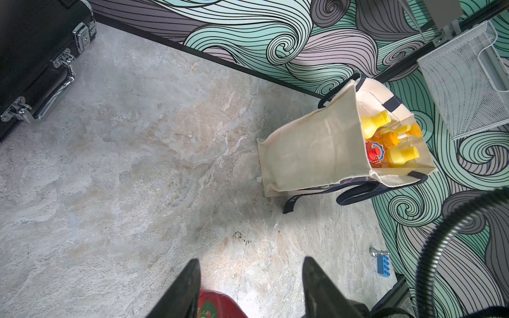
I need to center on the black case at (46, 29). Shift left or right?
[1] left [2] right
[1]
In the wrist image, what vertical offset does the black case at (46, 29) have from the end effector's pointing axis?
[1] 13.2 cm up [2] 13.2 cm down
[1]
How much approach distance remains between the fingertips and the black case at (46, 29)?
[1] 12.3 cm [2] 23.9 cm
[2]
